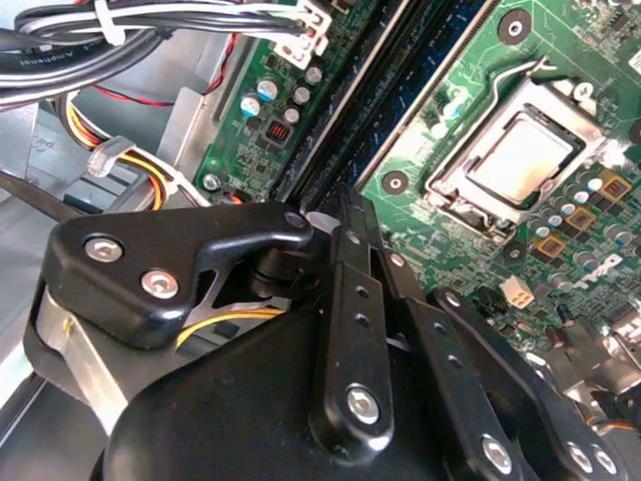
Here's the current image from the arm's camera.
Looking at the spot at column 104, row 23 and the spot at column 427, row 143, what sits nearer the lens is the spot at column 104, row 23.
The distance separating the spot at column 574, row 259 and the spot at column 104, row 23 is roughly 0.223 m.
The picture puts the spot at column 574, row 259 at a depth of 0.203 m.
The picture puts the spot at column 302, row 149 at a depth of 0.164 m.
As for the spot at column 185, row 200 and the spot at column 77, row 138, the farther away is the spot at column 185, row 200.
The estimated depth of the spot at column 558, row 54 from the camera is 0.151 m.
